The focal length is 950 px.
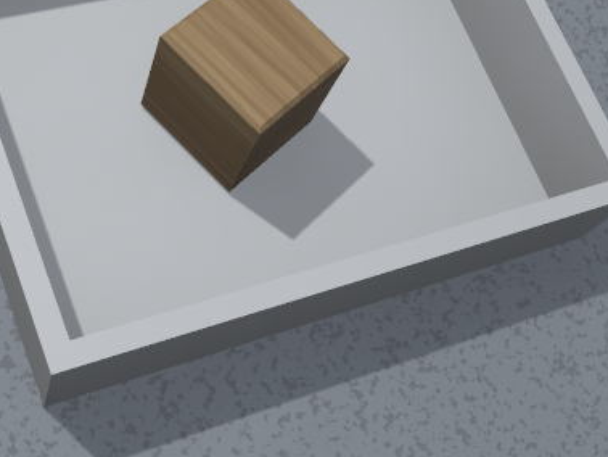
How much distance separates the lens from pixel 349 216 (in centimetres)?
25.8

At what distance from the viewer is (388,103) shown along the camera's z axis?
0.908 feet

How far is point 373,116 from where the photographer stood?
27.3cm

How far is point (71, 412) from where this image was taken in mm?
217

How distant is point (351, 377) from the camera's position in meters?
0.24

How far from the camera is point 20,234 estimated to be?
0.654 feet

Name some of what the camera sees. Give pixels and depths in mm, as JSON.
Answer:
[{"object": "tray", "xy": [357, 177], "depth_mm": 264}, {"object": "block", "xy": [240, 78], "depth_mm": 225}]

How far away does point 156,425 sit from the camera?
0.22 m
